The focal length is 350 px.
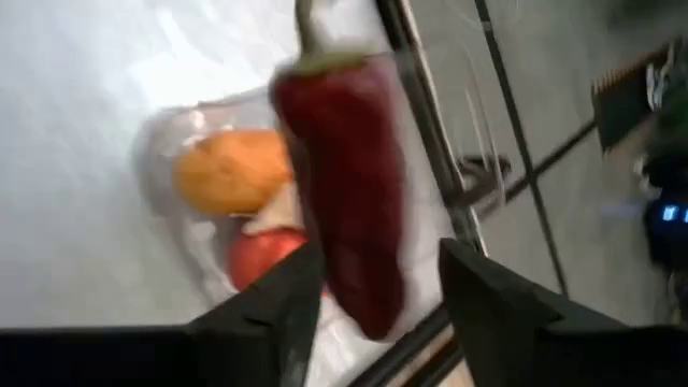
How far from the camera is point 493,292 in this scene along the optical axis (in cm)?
7.2

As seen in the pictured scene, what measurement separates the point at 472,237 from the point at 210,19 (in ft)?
1.182

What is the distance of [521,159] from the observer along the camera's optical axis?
182.7 cm

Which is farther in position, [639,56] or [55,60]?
[639,56]

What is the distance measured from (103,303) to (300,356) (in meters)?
0.244

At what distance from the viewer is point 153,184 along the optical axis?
0.873 feet

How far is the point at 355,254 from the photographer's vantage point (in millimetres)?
109

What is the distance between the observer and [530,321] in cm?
6.1

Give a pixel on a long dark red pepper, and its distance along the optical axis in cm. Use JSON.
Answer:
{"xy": [346, 184], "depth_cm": 10.1}

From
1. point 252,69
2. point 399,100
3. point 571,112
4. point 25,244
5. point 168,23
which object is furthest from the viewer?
point 571,112

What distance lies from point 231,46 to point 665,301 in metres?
3.763

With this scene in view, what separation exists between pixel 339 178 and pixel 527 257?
2.040 meters

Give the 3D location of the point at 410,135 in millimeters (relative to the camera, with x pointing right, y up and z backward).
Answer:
(70, 67, -384)

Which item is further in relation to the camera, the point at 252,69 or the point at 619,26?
the point at 619,26

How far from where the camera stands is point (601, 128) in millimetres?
2238

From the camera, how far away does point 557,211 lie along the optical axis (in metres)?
2.002

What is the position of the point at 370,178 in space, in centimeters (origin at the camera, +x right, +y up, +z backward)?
(0.7, 0.5, -10.0)

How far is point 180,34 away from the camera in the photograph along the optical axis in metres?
0.273
